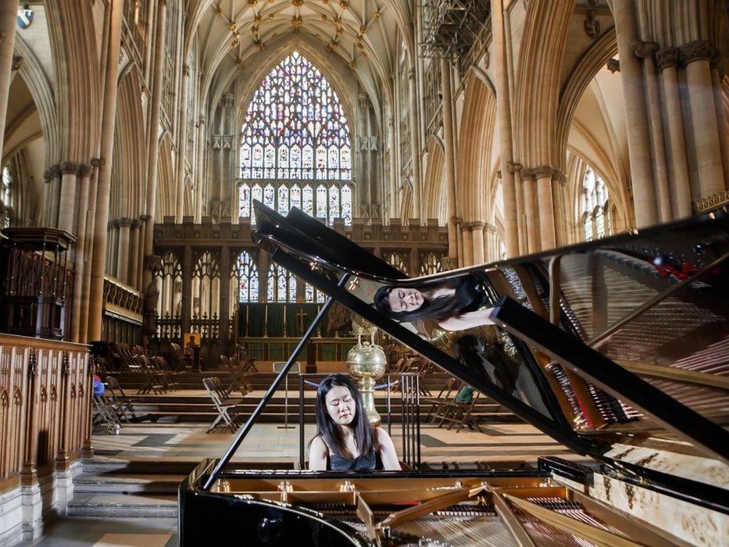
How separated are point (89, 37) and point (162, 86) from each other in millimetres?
6128

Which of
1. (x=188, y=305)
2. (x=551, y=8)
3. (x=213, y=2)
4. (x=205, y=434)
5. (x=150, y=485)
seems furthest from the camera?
(x=213, y=2)

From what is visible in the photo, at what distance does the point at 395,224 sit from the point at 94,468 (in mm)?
13307

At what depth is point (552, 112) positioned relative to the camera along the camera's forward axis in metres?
12.0

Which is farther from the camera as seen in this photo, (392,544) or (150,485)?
(150,485)

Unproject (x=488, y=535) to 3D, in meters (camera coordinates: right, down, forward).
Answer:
(0.38, 0.81, 1.82)

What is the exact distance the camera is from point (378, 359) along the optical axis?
198 inches

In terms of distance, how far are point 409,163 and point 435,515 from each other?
70.3ft

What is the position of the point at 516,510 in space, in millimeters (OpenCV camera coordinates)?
(516, 802, 1995)

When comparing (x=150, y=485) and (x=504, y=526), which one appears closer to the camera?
(x=504, y=526)

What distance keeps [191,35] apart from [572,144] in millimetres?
14843

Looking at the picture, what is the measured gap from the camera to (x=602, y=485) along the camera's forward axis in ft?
6.56

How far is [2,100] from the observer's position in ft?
25.4

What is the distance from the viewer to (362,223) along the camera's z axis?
17219mm

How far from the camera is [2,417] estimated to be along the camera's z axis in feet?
10.7

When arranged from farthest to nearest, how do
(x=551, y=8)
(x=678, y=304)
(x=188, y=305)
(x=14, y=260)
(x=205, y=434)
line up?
(x=188, y=305) > (x=551, y=8) > (x=14, y=260) > (x=205, y=434) > (x=678, y=304)

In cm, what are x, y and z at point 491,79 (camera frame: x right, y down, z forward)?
(293, -447, 1355)

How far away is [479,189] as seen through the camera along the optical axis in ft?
55.1

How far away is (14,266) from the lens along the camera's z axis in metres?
8.95

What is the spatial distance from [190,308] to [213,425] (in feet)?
33.7

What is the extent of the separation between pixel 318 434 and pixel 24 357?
76.8 inches

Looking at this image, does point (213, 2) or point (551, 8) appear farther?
point (213, 2)

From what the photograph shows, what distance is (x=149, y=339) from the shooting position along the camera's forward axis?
15187 mm
